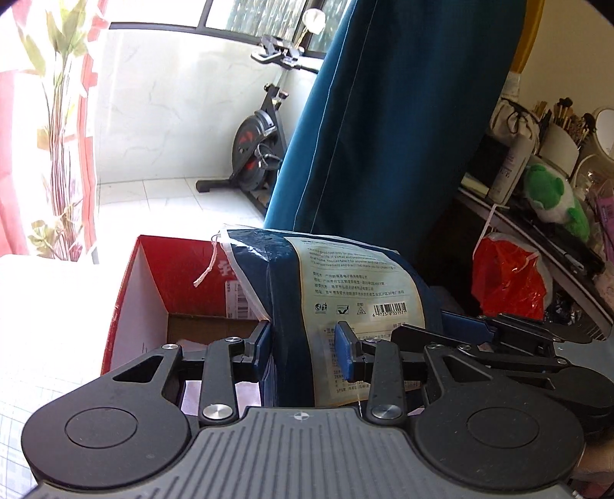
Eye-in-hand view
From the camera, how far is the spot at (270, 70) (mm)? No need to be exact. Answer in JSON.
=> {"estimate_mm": 1628}
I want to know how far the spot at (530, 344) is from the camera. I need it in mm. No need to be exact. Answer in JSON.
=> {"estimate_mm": 146}
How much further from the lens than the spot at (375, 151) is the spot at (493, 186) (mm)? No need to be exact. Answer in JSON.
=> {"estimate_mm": 71}
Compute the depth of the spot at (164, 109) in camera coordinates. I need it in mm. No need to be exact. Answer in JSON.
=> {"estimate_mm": 1468}
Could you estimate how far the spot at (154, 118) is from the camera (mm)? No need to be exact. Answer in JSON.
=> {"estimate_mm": 1469}
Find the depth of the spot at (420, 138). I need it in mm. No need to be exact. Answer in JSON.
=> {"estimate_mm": 367}
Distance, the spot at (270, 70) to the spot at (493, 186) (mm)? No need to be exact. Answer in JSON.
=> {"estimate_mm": 1732}
